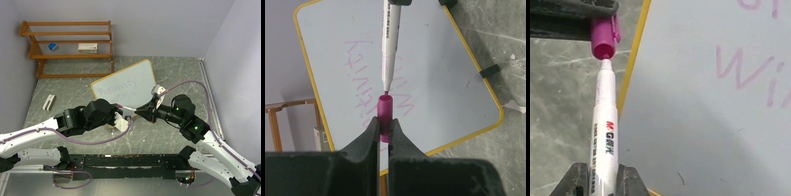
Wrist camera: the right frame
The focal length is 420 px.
As far as I can tell, the cap near column 604, row 38 is 7.4 inches from the camera.
As far as I can tell, pixel column 606, row 122 is 6.1 inches from the camera.
As far as I can tell, the white marker near column 602, row 124 is 6.1 inches from the camera.
As far as I can tell, pixel column 776, row 138 is 12.7 inches from the camera.
